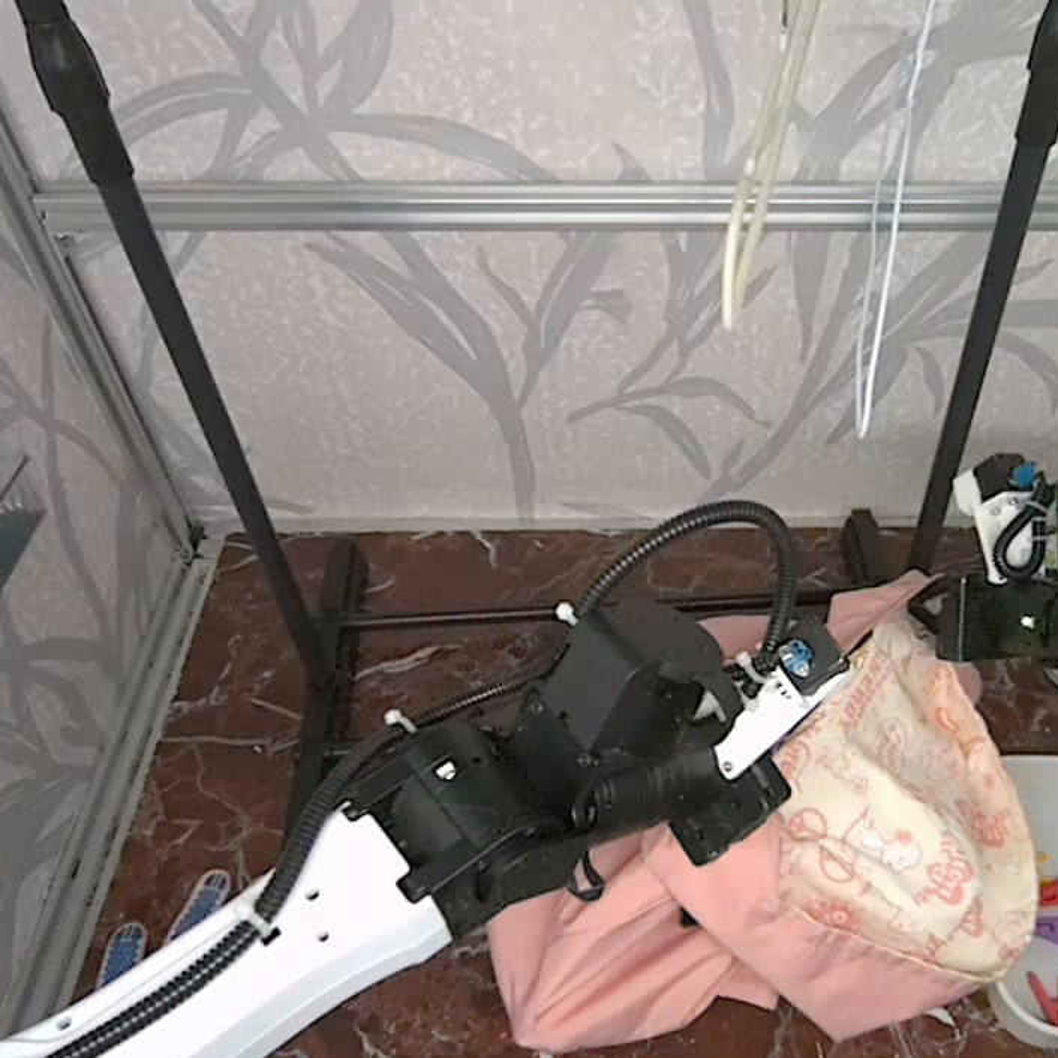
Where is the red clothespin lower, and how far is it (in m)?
(1052, 1006), 0.879 m
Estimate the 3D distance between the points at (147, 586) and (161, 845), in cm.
35.5
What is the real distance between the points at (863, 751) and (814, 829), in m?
0.066
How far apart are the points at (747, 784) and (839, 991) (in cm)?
22.4
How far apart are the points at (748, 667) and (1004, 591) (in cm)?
31.2
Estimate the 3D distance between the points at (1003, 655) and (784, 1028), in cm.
34.8
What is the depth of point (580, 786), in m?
0.496
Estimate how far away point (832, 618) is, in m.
0.851
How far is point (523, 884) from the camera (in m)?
0.466
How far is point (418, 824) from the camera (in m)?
0.467
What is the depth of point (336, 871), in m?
0.454
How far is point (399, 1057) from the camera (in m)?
0.869
